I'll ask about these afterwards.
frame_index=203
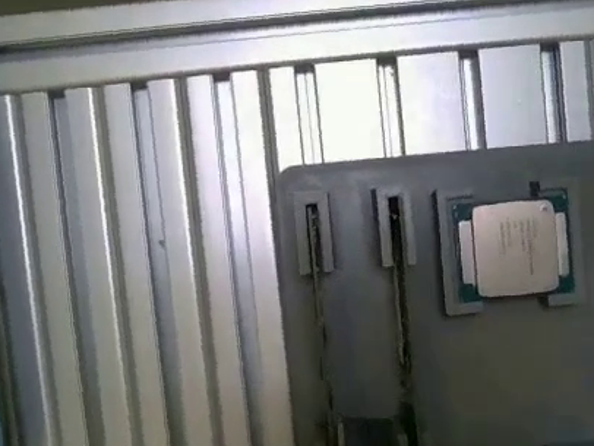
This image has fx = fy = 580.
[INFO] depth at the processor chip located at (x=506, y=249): 10.0 inches
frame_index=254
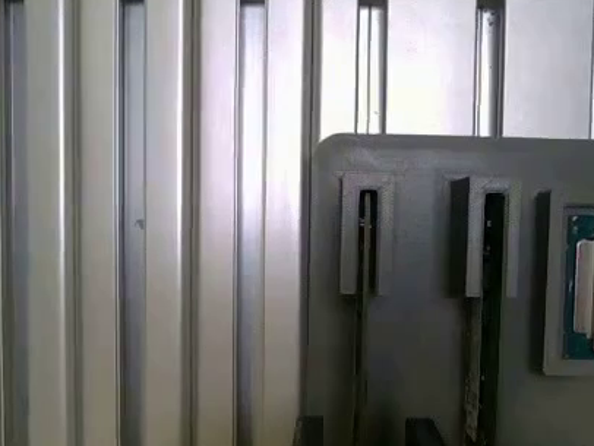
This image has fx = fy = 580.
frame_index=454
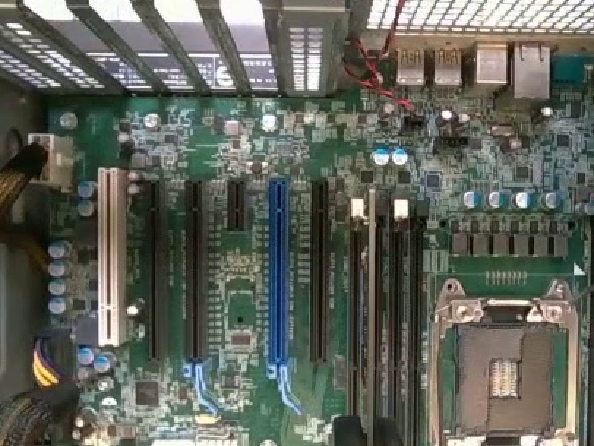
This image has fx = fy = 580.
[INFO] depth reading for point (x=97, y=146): 11.6 inches
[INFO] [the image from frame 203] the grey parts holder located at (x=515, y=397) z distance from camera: 10.5 inches
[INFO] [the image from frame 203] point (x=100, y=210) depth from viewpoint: 11.2 inches
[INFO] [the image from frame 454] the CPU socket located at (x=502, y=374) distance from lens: 11.3 inches
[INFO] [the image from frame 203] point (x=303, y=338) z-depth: 10.8 inches
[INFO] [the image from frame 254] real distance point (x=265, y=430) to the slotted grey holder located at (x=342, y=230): 3.1 inches
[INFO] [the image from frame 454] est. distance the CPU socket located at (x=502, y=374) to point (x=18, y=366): 9.4 inches
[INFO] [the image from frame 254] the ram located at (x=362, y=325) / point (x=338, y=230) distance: 1.4 inches
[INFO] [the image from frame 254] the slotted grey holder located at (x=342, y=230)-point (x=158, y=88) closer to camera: the slotted grey holder located at (x=342, y=230)
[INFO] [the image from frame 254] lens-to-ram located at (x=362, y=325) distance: 6.6 inches
